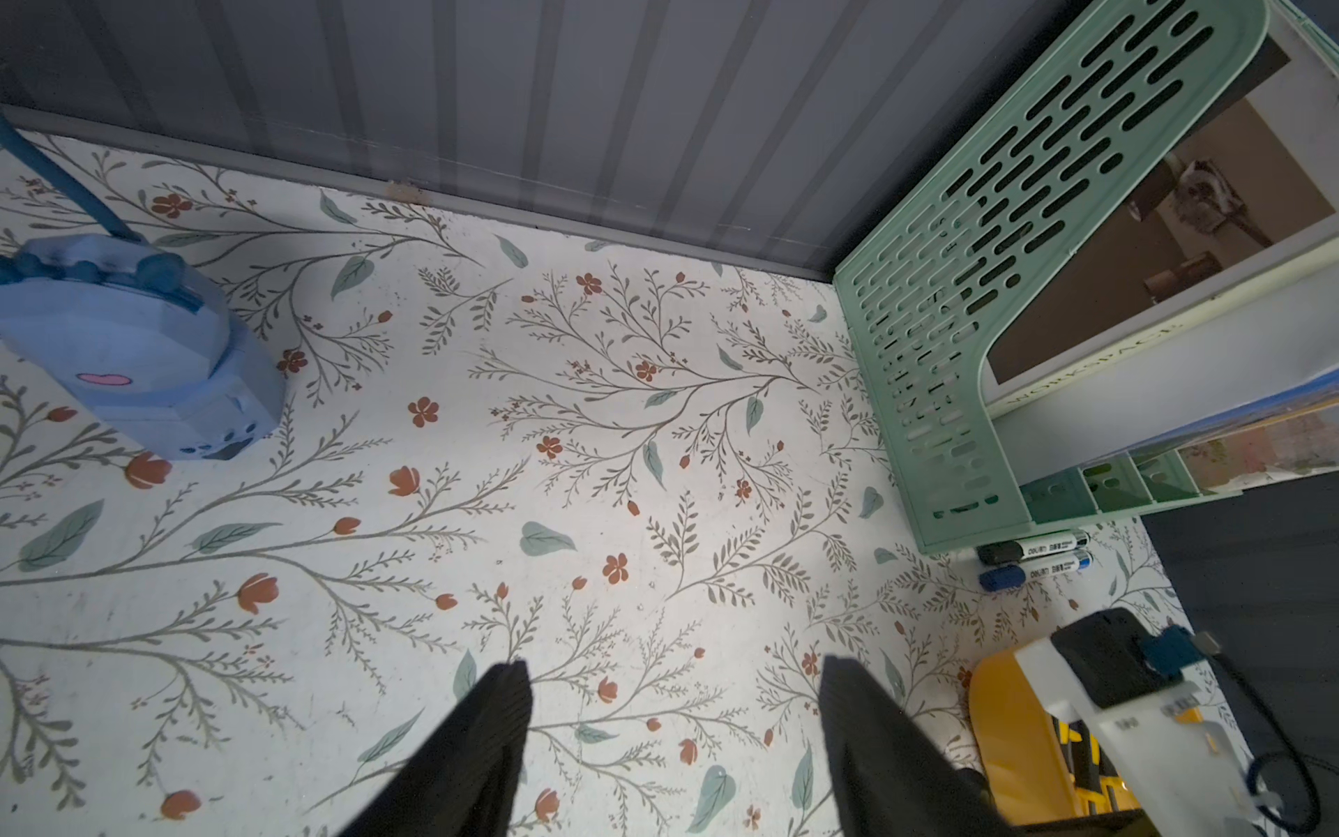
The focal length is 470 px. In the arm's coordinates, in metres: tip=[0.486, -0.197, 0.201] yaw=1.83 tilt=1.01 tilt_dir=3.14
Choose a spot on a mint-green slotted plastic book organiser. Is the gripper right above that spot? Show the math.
Mint-green slotted plastic book organiser: pixel (955, 263)
Going straight down, the gripper lands at: (539, 683)
Offset right in the image ≈ 0.251 m
Offset up in the image ≈ 0.253 m
Image right, in the arm's axes = (cos(yaw), sin(yaw)) = (cos(1.83), sin(1.83)) = (-0.256, 0.967)
Image up, in the arm's axes = (-sin(yaw), cos(yaw)) = (-0.967, -0.256)
Move = offset right × image right + offset up × image up = 0.251 × (-0.256, 0.967) + 0.253 × (-0.967, -0.256) = (-0.309, 0.178) m
New position = tip + move = (0.486, -0.197) + (-0.309, 0.178) = (0.177, -0.019) m
Length of the move = √((-0.309)² + 0.178²) = 0.357 m
Lined up (within 0.02 m)? 0.357 ≥ 0.02, so no
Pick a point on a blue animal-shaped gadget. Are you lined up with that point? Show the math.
Blue animal-shaped gadget: pixel (114, 315)
Going straight down, the gripper lands at: (539, 683)
Offset right in the image ≈ -0.163 m
Offset up in the image ≈ 0.100 m
Image right, in the arm's axes = (cos(yaw), sin(yaw)) = (cos(1.83), sin(1.83)) = (-0.256, 0.967)
Image up, in the arm's axes = (-sin(yaw), cos(yaw)) = (-0.967, -0.256)
Move = offset right × image right + offset up × image up = -0.163 × (-0.256, 0.967) + 0.100 × (-0.967, -0.256) = (-0.055, -0.183) m
New position = tip + move = (0.486, -0.197) + (-0.055, -0.183) = (0.431, -0.380) m
Length of the move = √((-0.055)² + (-0.183)²) = 0.191 m
Lined up (within 0.02 m)? 0.191 ≥ 0.02, so no
